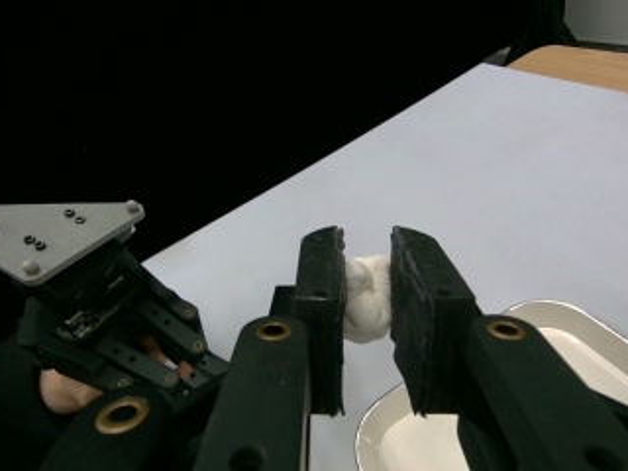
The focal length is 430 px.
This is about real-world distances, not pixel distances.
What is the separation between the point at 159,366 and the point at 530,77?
480 millimetres

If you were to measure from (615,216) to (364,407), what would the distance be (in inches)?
8.52

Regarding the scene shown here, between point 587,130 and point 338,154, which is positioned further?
point 338,154

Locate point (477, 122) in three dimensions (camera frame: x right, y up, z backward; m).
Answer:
(0.176, 0.121, -0.449)

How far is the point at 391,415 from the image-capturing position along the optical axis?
24.5 centimetres

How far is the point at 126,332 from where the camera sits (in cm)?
24.4

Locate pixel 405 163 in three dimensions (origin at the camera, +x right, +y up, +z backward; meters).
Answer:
(0.097, 0.076, -0.448)

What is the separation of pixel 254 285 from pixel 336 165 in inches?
7.35

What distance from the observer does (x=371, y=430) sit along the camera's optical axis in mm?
237

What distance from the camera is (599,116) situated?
0.37m

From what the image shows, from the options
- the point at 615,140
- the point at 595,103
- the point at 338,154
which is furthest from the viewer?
the point at 338,154

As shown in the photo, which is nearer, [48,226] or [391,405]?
[48,226]

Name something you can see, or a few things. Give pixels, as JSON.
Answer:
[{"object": "marshmallow", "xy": [362, 295]}]

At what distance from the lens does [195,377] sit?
0.787ft

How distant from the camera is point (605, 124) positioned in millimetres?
361

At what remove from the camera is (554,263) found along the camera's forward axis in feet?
0.92

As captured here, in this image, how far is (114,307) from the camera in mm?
231

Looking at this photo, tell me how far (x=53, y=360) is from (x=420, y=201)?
30.2 centimetres
